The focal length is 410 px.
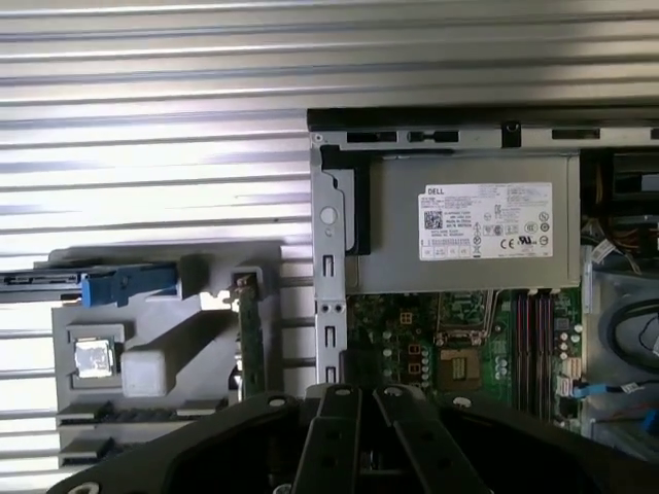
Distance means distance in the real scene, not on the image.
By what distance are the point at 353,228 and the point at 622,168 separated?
16.1 cm

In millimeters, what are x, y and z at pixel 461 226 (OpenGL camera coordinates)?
(75, 14, -232)

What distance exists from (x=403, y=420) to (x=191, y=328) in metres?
0.26

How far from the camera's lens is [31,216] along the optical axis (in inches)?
15.17

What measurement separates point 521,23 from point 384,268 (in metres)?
0.31

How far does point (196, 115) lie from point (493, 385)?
379 mm

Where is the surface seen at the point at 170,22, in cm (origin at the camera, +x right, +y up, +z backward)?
(-15.0, 21.6, -37.8)

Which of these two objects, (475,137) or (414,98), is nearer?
(475,137)

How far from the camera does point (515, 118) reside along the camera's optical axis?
21.9 cm

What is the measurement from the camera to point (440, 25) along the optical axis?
37.9cm

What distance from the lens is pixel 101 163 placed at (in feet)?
1.26

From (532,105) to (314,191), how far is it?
284 mm

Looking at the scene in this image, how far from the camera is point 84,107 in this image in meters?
0.38

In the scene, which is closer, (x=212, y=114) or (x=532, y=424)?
(x=532, y=424)

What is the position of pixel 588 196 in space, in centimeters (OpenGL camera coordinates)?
(22.9, 5.0, -35.8)

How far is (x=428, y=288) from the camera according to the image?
9.18 inches

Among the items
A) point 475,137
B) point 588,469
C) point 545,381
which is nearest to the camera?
point 588,469

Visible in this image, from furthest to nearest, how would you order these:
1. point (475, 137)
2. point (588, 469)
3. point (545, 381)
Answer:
point (545, 381)
point (475, 137)
point (588, 469)

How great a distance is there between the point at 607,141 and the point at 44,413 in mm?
513

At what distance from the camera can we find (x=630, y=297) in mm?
391

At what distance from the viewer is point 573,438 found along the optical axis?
97 millimetres

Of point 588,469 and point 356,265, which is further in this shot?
point 356,265

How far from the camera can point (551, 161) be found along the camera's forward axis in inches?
9.09
